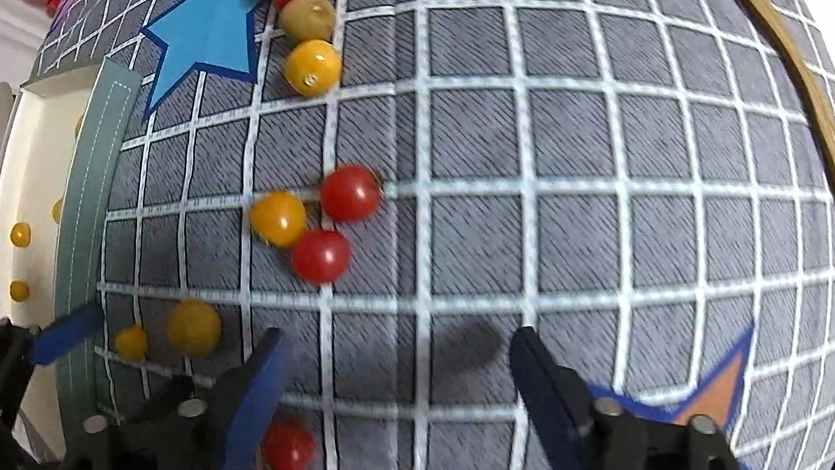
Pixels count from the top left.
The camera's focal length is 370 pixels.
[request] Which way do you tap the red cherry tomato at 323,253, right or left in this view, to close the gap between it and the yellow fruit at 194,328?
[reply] left
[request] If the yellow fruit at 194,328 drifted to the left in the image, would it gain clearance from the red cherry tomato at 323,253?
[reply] yes
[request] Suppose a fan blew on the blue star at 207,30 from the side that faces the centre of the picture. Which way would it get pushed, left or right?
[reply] left
